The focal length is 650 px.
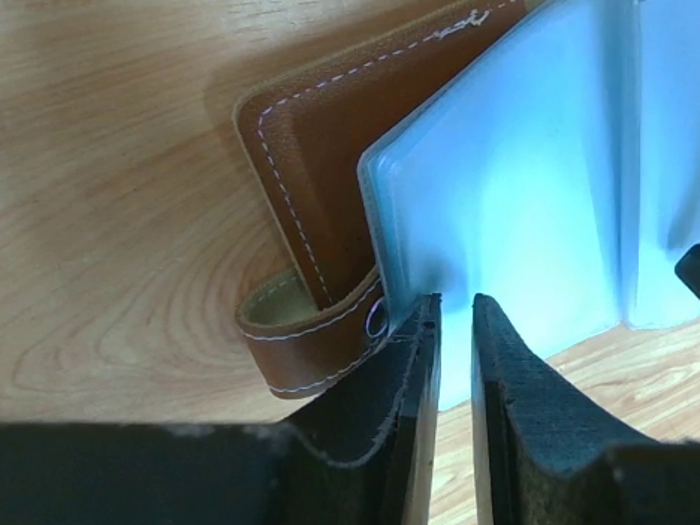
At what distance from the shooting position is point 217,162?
11.8 cm

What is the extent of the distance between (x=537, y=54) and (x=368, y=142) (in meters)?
0.037

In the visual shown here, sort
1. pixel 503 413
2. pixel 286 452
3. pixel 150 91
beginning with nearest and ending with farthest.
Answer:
pixel 286 452, pixel 503 413, pixel 150 91

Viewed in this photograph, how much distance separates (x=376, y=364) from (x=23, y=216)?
61 millimetres

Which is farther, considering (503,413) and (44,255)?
(44,255)

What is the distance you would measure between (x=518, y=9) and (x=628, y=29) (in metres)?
0.024

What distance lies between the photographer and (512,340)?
0.111 metres

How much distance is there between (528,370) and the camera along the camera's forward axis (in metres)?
0.096

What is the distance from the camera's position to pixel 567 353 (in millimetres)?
190

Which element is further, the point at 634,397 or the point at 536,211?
the point at 634,397

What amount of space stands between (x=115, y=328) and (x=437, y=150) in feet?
0.223

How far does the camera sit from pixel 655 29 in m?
0.123

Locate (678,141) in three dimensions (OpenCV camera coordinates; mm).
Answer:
(78, -29, 142)

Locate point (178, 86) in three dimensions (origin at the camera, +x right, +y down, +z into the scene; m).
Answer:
(-0.027, -0.029, 0.109)

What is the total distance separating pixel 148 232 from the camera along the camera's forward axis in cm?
12.0

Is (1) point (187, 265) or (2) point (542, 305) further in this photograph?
(2) point (542, 305)

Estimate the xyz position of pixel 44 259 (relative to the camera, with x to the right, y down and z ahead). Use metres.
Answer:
(-0.050, -0.001, 0.116)

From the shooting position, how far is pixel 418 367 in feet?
0.327

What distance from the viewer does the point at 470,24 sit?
4.69 inches

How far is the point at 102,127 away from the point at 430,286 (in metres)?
0.066

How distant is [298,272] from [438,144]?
0.039m

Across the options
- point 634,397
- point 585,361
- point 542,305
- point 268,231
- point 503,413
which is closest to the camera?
point 503,413

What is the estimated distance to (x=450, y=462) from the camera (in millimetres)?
194
